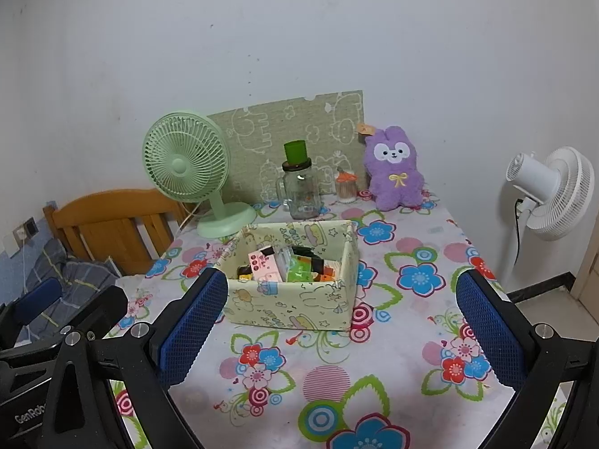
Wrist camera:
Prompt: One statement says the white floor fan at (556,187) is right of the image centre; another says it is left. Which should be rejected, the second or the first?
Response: the second

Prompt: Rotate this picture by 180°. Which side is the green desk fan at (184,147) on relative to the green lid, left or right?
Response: right

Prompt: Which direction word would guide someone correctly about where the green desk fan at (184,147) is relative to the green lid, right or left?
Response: left

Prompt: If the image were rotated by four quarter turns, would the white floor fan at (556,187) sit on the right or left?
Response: right

